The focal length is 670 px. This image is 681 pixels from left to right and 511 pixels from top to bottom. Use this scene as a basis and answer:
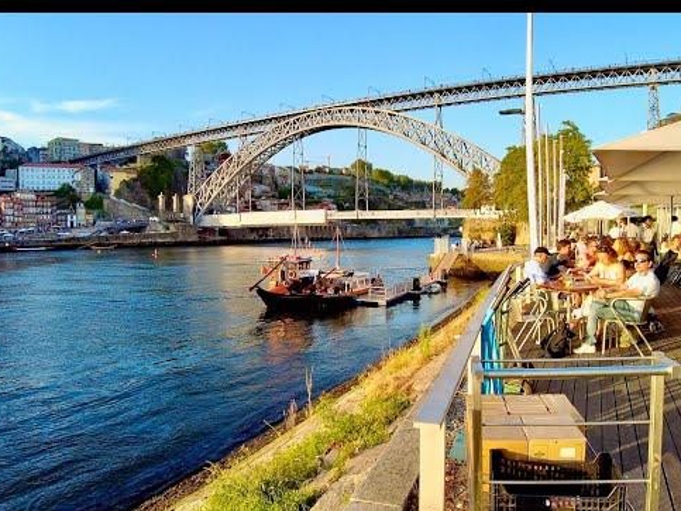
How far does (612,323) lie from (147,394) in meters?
10.3

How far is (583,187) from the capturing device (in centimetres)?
2919

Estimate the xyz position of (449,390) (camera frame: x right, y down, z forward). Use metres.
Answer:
(0.32, 0.39, 1.95)

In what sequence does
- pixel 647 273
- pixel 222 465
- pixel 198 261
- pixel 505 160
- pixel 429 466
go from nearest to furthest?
pixel 429 466
pixel 647 273
pixel 222 465
pixel 505 160
pixel 198 261

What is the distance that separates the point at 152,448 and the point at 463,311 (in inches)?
408

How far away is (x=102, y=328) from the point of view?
21.6 m

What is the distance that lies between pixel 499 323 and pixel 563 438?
2.09 metres

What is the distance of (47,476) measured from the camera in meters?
9.14

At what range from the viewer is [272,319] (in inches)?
932

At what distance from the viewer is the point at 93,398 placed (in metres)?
13.2

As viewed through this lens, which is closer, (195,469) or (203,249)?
(195,469)

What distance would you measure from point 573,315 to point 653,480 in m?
4.10

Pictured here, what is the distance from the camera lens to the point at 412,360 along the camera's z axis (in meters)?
10.5

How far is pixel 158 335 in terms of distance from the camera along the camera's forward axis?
20069 millimetres

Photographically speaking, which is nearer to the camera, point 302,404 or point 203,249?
point 302,404

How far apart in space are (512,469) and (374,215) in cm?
5657

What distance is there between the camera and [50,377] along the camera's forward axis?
1515cm

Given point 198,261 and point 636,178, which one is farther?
point 198,261

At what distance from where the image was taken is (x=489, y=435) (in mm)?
2294

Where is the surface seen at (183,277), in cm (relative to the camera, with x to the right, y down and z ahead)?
(-931, 131, 4003)

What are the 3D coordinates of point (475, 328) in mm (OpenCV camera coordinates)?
(580, 311, 2871)

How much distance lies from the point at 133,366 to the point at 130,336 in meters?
4.10

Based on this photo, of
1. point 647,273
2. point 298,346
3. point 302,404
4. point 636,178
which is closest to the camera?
point 647,273
